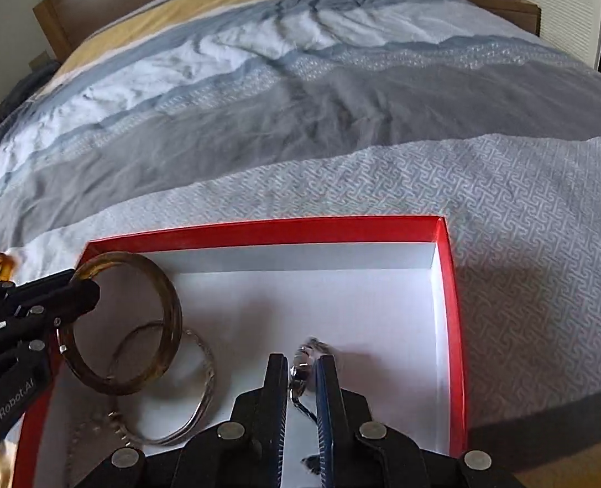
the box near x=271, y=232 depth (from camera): 15.9 centimeters
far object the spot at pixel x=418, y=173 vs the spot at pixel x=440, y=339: the spot at pixel x=418, y=173
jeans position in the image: not visible
